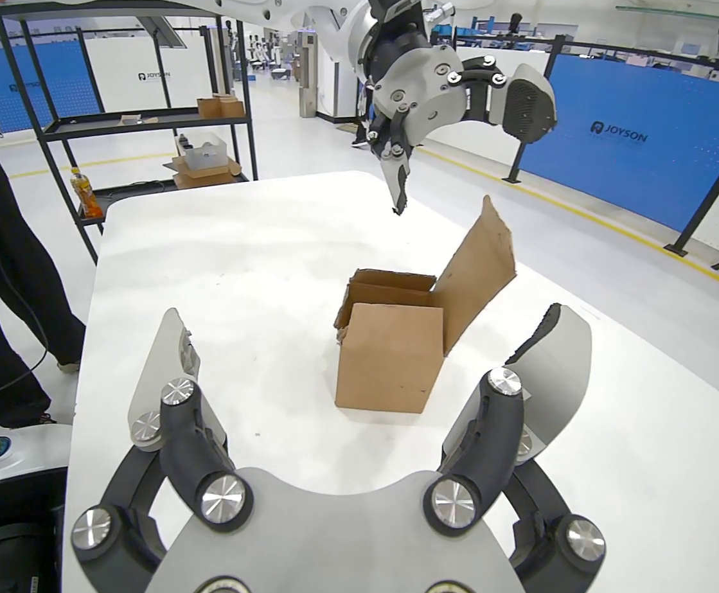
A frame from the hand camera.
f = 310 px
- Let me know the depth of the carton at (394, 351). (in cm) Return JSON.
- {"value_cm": 23.3}
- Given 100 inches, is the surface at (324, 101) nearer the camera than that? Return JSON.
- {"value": false}
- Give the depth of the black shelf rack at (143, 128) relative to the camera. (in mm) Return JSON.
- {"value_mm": 1115}
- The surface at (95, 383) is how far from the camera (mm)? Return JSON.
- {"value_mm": 277}
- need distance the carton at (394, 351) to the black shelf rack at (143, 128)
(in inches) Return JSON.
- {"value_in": 55.7}
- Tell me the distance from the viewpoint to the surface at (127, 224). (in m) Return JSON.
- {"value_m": 0.506}
